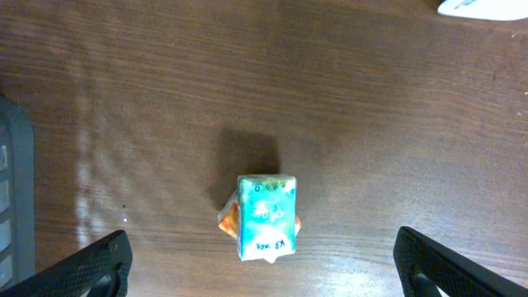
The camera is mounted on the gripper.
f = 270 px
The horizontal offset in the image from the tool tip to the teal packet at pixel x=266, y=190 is 0.3 centimeters right.
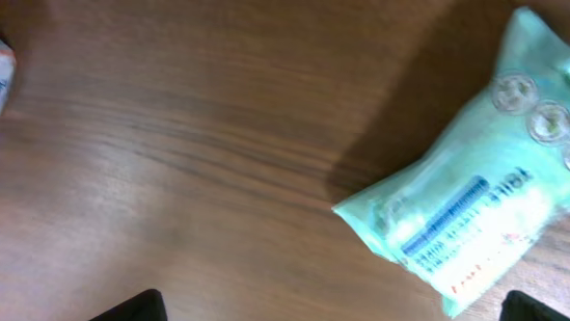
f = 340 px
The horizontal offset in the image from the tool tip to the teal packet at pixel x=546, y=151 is 7.2 centimeters right.
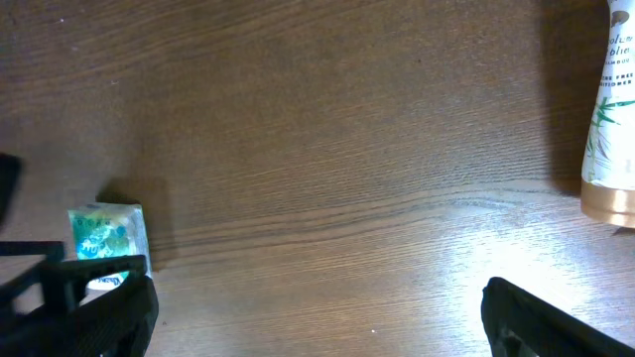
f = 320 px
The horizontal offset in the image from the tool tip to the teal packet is 16.7 centimeters left.
